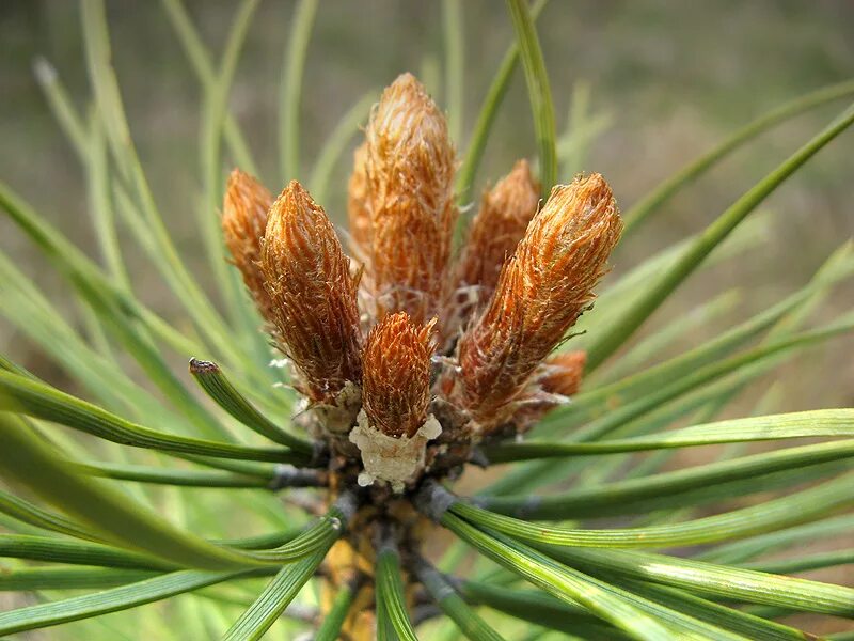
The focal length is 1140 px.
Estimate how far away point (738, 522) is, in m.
0.088
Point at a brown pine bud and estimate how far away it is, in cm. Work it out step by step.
Position in the image: (537, 296)
Endpoints: (471, 413), (603, 178)
Apparent size = sqrt((603 - 471)^2 + (413 - 178)^2) = 270 px
Real size ≈ 2.1 cm
Distance = focal length * real size / apparent size = 1140 * 2.1 / 270 = 8.9 cm
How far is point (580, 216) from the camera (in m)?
0.085
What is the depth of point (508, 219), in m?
0.107
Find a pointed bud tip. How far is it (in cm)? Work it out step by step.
Position in the image: (312, 294)
Endpoints: (288, 185), (333, 396)
Apparent size = sqrt((333 - 288)^2 + (396 - 185)^2) = 216 px
Real size ≈ 1.7 cm
Distance = focal length * real size / apparent size = 1140 * 1.7 / 216 = 9.0 cm
